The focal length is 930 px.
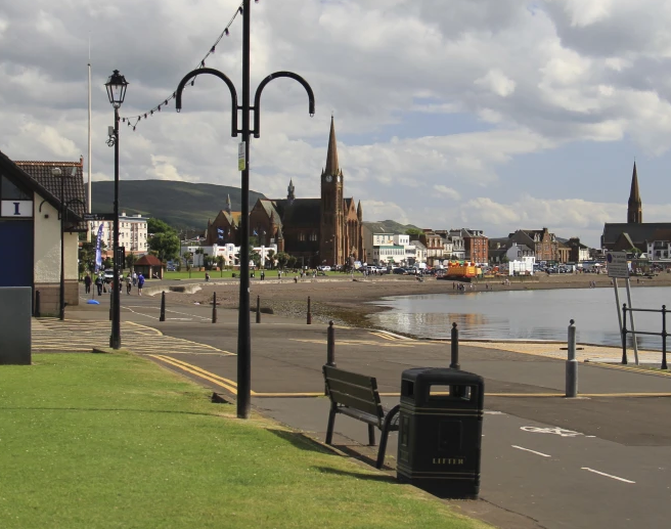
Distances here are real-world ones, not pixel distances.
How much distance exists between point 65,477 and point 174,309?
44554 mm

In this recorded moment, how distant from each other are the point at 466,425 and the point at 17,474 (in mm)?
4284

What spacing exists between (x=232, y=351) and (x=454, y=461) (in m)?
16.5

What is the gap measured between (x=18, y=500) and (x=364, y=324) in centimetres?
5418

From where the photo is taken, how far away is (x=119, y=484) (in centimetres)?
804

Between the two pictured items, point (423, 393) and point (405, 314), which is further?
point (405, 314)

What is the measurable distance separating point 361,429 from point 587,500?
15.2 feet

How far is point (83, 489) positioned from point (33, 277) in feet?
104

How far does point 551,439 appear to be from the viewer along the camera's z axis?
12787mm

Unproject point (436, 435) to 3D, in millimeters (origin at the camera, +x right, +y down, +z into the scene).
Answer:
(1011, 1714, 9290)

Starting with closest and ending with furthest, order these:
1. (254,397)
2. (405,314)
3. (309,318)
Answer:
(254,397) < (309,318) < (405,314)

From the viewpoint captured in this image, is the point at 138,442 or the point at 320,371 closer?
the point at 138,442

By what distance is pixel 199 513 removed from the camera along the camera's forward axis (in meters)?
7.27

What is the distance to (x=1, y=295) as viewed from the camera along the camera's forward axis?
18666 mm

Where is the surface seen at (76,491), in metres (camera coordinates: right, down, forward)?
(-2.16, 1.89, 7.69)

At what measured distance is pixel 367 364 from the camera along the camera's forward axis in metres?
22.6

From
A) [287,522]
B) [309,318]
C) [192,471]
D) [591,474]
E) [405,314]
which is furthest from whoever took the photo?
[405,314]

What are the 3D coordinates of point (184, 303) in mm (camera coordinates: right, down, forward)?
(-10422, 2687, 63931)

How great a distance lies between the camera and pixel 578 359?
27.1 metres

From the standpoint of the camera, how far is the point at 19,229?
37698 mm

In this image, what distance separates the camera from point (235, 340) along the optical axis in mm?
29780

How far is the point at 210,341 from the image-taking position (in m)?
29.0

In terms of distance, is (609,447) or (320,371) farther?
(320,371)
